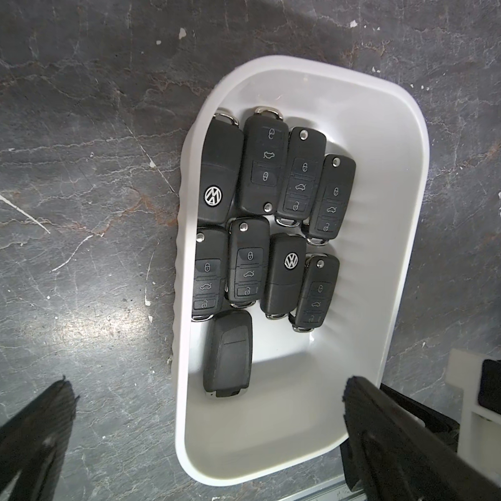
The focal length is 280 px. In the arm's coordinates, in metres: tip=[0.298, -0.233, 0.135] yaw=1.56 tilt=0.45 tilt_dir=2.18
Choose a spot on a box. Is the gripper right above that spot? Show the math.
Box: pixel (413, 218)
Spot straight below the gripper: (149, 279)
Gap right in the image: about 0.168 m
Gap up in the image: about 0.042 m
Image right, in the arm's axes = (cos(yaw), sin(yaw)) = (cos(1.56), sin(1.56)) = (0.011, 1.000)
Image up, in the arm's axes = (-sin(yaw), cos(yaw)) = (-1.000, 0.011)
Move = gap right * image right + gap up * image up = 0.168 * (0.011, 1.000) + 0.042 * (-1.000, 0.011) = (-0.040, 0.168) m
Goal = tip + move = (0.298, -0.233) + (-0.040, 0.168) = (0.258, -0.065) m
Distance to move = sqrt((-0.040)^2 + 0.168^2) = 0.173 m
Lined up (within 0.02 m)? 0.173 >= 0.02, so no
